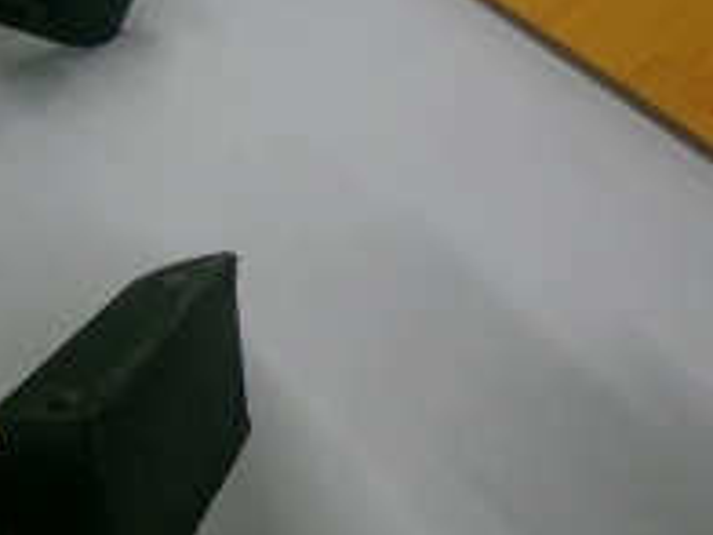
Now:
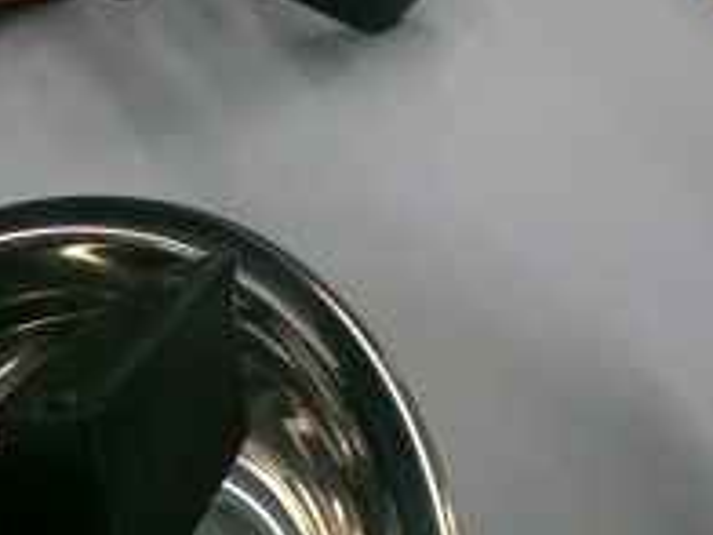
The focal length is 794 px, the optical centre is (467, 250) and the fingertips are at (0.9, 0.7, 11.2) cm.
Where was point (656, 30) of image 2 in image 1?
[379, 17]
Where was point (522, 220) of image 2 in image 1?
[243, 230]
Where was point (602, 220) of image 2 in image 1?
[325, 221]
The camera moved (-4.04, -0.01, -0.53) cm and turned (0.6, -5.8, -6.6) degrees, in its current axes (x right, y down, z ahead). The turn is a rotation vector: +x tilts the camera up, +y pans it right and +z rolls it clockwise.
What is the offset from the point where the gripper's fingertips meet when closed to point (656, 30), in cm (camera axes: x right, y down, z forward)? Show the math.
In image 1: (379, 17)
Lens distortion: small
Without the rotation = (379, 17) rotated by (-0.6, 5.8, 6.6) degrees = (486, 23)
Parallax in x = 486 - 656 = -170 px
Pixels from centre = 486 - 467 = 19 px
Depth = (focal length * move right - pixels from centre * move ahead) / parallax = (794 * (-4.04) - 19 * (-0.53)) / (-170) = (-3207.76 - (-10.07)) / (-170) = -3197.69 / (-170) = 18.8 cm
Right of the camera = (x - centre x) * depth / focal length = (656 - 467) * 18.8 / 794 = 4.5 cm
Down from the camera = (y - centre y) * depth / focal length = (30 - 250) * 18.8 / 794 = -5.2 cm
From the fingertips = (right, down, depth) - fingertips = (4.5, -5.2, 18.8) - (0.9, 0.7, 11.2) = (3.6, -5.9, 7.6) cm
Would closing now pinch that exact spot? no
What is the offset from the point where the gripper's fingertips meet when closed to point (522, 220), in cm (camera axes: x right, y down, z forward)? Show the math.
In image 1: (243, 230)
Lens distortion: small
Without the rotation = (243, 230) rotated by (-0.6, 5.8, 6.6) degrees = (331, 218)
Parallax in x = 331 - 522 = -191 px
Pixels from centre = 331 - 467 = -136 px
Depth = (focal length * move right - pixels from centre * move ahead) / parallax = (794 * (-4.04) - (-136) * (-0.53)) / (-191) = (-3207.76 - 72.08) / (-191) = -3279.84 / (-191) = 17.2 cm
Right of the camera = (x - centre x) * depth / focal length = (522 - 467) * 17.2 / 794 = 1.2 cm
Down from the camera = (y - centre y) * depth / focal length = (220 - 250) * 17.2 / 794 = -0.6 cm
From the fingertips = (right, down, depth) - fingertips = (1.2, -0.6, 17.2) - (0.9, 0.7, 11.2) = (0.3, -1.3, 6.0) cm
Would closing now pinch that exact spot? no
